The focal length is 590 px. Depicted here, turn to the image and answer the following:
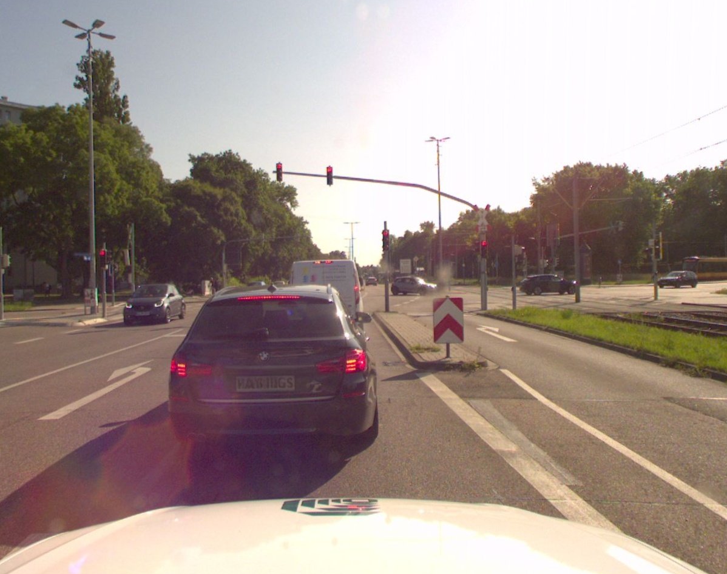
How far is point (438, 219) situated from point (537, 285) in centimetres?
1211

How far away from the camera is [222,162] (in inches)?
2604

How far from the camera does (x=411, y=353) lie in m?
10.5

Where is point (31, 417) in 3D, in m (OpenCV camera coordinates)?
(-3.96, 1.52, 6.71)

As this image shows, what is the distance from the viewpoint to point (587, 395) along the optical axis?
25.6ft

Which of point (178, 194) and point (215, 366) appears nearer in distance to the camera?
point (215, 366)

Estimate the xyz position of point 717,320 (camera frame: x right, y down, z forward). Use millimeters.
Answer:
(12117, 1117, 21436)

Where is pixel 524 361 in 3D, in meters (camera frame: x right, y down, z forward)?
(2.69, 1.26, 10.40)

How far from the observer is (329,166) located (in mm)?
26553

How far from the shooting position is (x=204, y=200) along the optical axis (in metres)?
56.8

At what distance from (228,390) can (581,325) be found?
1395cm

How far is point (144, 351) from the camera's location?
42.3ft

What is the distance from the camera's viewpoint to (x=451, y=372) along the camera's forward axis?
969 cm

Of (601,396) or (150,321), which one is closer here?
(601,396)

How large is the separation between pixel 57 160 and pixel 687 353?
47.8 meters

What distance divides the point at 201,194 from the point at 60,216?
1310 centimetres

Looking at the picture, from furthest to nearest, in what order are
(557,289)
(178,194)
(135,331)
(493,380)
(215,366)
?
(178,194), (557,289), (135,331), (493,380), (215,366)

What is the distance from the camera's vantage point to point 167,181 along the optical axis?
5907 centimetres

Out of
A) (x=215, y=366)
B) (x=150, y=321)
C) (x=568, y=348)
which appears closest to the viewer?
(x=215, y=366)

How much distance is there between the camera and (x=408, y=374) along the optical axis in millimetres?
9037

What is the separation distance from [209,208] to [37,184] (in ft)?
54.7

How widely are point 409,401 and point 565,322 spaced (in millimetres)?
11756

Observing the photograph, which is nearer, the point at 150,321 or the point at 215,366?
the point at 215,366
